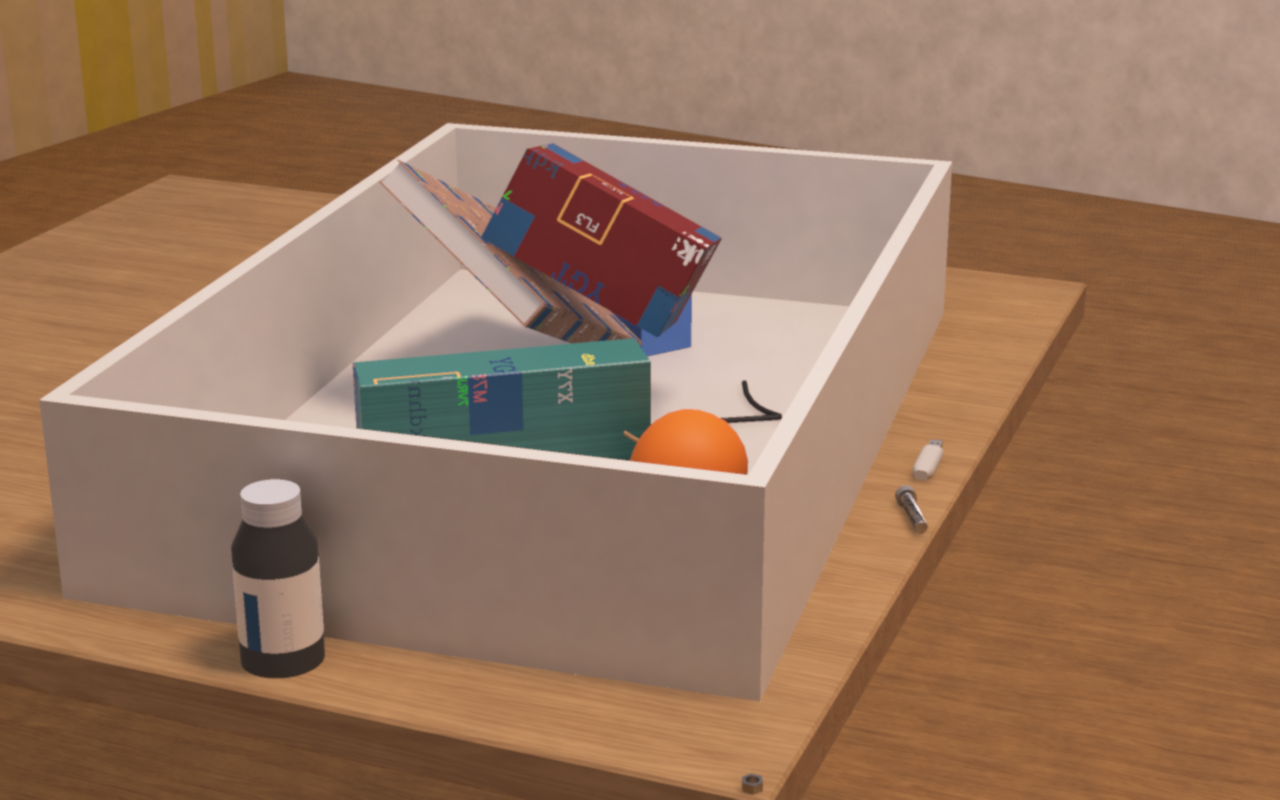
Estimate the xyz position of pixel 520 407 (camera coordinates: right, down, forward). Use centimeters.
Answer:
(-7.1, 0.4, 123.9)

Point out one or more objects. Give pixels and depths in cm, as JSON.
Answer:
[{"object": "nut", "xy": [752, 784], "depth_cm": 98.7}, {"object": "box", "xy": [601, 237], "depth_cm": 131.6}]

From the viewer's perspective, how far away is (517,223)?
1324mm

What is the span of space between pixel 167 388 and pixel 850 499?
16.29 inches

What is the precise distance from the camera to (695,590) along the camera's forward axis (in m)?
1.054

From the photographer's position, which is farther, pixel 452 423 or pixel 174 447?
pixel 452 423

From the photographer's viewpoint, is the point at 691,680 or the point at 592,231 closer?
the point at 691,680

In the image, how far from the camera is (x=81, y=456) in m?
1.133

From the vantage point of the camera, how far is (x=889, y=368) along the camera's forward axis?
1.367 meters

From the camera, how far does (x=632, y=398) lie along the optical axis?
1254 millimetres

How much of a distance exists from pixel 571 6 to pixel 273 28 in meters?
0.851

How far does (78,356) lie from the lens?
4.988 feet

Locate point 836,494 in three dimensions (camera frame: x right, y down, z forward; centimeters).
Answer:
(11.4, 5.5, 122.2)

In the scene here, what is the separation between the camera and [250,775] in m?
2.239

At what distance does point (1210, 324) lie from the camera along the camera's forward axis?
11.536 ft

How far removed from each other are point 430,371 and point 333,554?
162mm

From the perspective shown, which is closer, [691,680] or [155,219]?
[691,680]

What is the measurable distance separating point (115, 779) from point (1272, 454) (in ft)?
5.564
